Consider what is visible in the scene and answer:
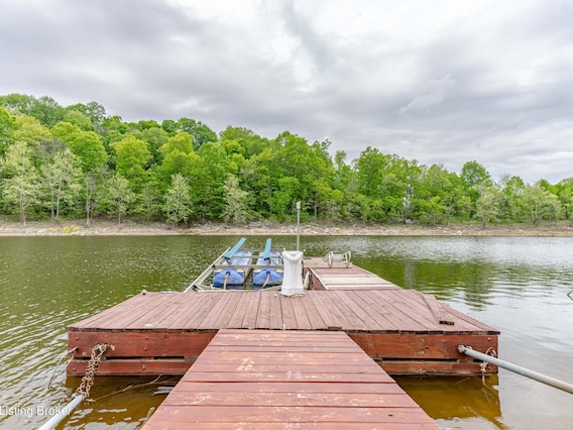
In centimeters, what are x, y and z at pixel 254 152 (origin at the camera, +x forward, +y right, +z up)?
(6463, -723, 1403)

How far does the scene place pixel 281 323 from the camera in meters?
4.66

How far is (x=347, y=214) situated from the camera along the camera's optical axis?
54.1 m

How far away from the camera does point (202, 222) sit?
4675 cm

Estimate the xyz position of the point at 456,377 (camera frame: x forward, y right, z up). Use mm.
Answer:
(4692, 2749, -2622)

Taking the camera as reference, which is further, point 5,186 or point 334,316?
point 5,186

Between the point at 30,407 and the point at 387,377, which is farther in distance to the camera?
the point at 30,407

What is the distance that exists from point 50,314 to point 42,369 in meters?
3.67

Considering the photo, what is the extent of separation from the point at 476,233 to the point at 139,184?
186 feet

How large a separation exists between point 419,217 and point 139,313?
60.1m

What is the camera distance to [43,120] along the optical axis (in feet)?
196

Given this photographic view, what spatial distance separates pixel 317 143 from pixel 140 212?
38272 millimetres

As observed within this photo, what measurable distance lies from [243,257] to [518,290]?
11.9 metres

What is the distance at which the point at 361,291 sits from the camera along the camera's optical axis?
284 inches

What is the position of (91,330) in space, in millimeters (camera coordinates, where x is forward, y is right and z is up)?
(4286, -2960, -1749)

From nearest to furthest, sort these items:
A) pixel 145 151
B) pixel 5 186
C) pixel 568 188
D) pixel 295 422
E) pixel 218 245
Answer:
1. pixel 295 422
2. pixel 218 245
3. pixel 5 186
4. pixel 145 151
5. pixel 568 188

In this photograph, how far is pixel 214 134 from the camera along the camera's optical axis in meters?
78.5

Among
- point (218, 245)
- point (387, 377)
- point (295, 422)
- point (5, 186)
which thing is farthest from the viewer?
point (5, 186)

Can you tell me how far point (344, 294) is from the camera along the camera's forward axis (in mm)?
6878

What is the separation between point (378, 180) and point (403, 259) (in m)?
45.7

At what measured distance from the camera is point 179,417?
7.42 feet

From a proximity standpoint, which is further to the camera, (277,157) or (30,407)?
(277,157)

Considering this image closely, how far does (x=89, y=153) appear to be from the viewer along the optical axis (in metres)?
46.5
